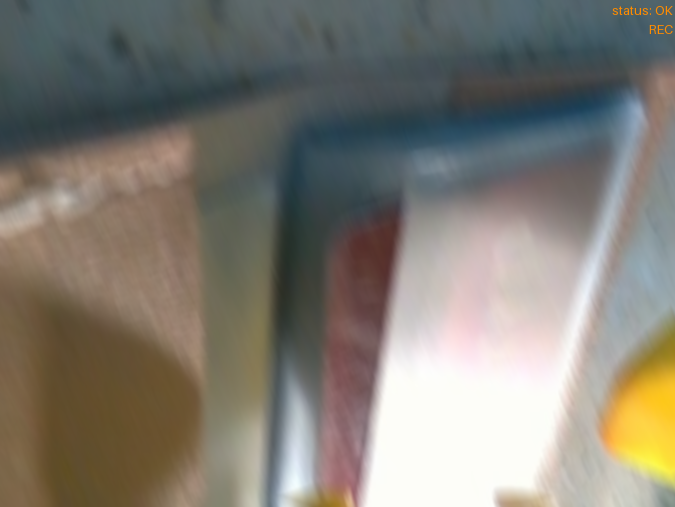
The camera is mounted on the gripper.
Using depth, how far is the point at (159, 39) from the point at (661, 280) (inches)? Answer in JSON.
{"value_in": 6.2}

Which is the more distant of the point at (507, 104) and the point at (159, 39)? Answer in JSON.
{"value": "point at (507, 104)"}

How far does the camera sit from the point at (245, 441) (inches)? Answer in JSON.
{"value_in": 3.9}

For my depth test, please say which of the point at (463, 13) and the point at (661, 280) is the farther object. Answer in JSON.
{"value": "point at (661, 280)"}

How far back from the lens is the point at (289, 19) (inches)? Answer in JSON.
{"value_in": 3.1}

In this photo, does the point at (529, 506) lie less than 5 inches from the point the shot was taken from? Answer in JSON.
{"value": true}

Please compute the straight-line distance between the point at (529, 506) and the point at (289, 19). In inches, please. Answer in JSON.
{"value_in": 2.4}

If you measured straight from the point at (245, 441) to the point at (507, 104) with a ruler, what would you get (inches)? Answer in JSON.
{"value_in": 2.4}

